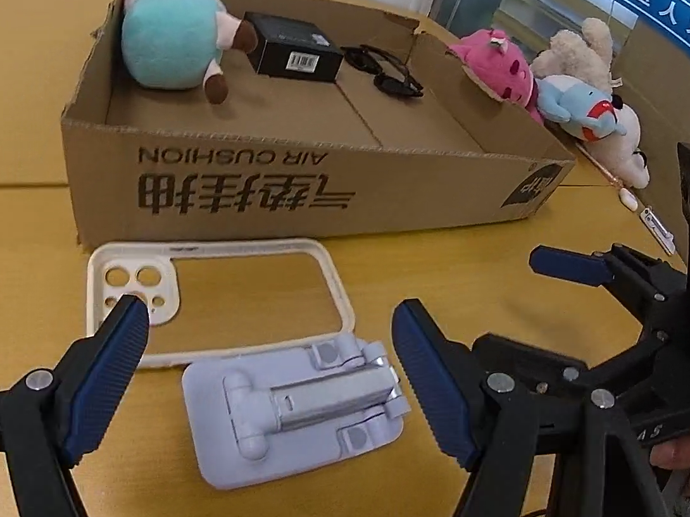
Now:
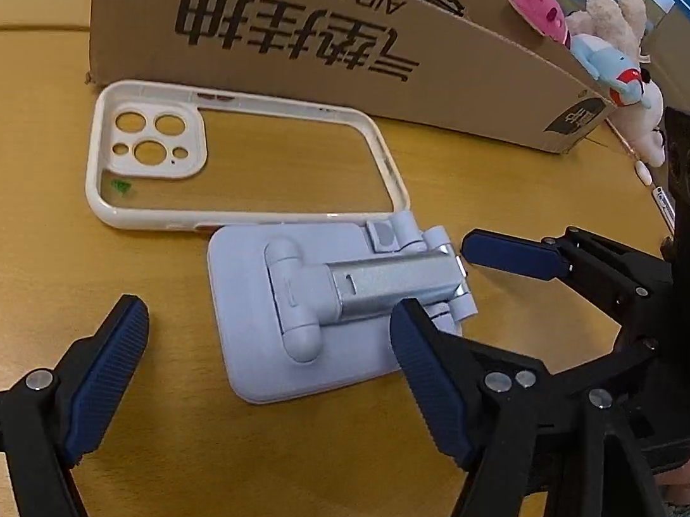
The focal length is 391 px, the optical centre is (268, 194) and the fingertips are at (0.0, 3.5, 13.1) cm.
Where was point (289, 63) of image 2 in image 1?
[239, 215]
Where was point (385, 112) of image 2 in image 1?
[336, 232]
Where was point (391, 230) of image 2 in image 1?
[334, 349]
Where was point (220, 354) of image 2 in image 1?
[194, 455]
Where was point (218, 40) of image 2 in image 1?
[175, 208]
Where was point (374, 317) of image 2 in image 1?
[314, 424]
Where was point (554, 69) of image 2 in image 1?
[495, 158]
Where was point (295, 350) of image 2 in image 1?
[247, 453]
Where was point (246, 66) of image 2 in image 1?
[204, 222]
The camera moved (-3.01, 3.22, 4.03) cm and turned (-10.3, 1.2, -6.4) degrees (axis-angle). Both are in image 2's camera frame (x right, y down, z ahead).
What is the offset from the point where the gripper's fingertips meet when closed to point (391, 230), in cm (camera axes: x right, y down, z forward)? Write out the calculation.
Match in image 1: (334, 349)
Lens distortion: small
With the camera's turn undone = (334, 349) rotated by (10.3, -1.2, 6.4) degrees = (309, 278)
Disparity in x = 309 − 391 = -82 px
Pixels from centre = 309 − 268 = 41 px
Depth = (focal length × move right − pixels from centre × move ahead) ÷ disparity = (391 × (-3.01) − 41 × 4.03) ÷ (-82) = (-1176.91 − 165.23) ÷ (-82) = -1342.14 ÷ (-82) = 16.4 cm
Right of the camera ≈ 5.3 cm
Down from the camera ≈ 1.6 cm
From the fingertips = (right, down, depth) − fingertips = (5.3, 1.6, 16.4) − (0.0, 3.5, 13.1) = (5.3, -1.9, 3.3) cm
Between the fingers? no
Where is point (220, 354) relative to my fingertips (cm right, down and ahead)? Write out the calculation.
Match in image 1: (194, 455)
Lens distortion: too large to triangulate
Depth ≈ 12.4 cm
Right of the camera ≈ -1.6 cm
Down from the camera ≈ 5.4 cm
From the fingertips = (right, down, depth) − fingertips = (-1.6, 5.4, 12.4) − (0.0, 3.5, 13.1) = (-1.6, 1.9, -0.7) cm
Between the fingers? maybe
